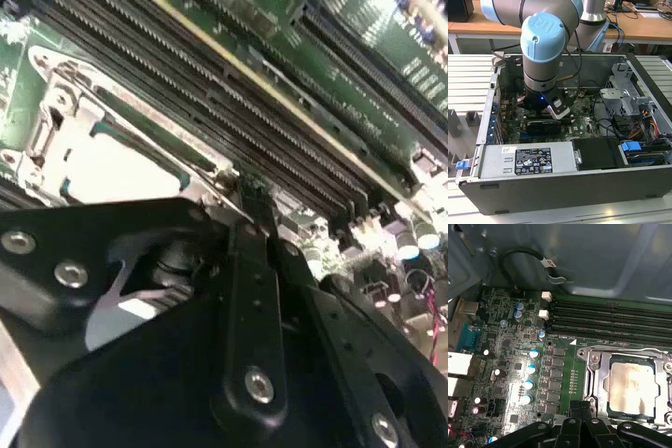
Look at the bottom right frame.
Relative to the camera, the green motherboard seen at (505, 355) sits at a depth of 18 cm.
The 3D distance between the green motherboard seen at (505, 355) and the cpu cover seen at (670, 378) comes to 16 cm.
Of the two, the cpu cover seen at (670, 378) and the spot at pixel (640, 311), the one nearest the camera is the cpu cover seen at (670, 378).
